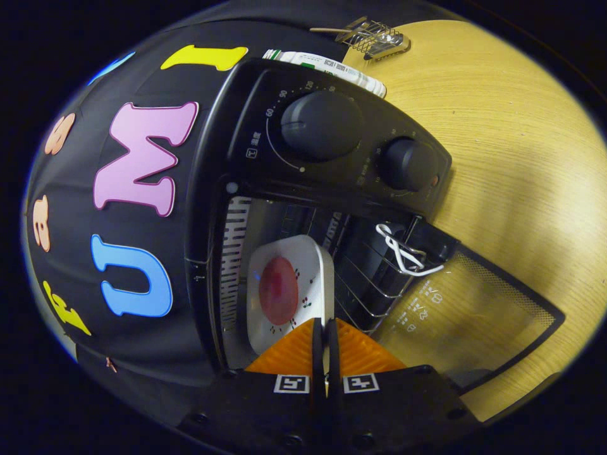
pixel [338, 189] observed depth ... 106 millimetres
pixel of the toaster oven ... [296, 189]
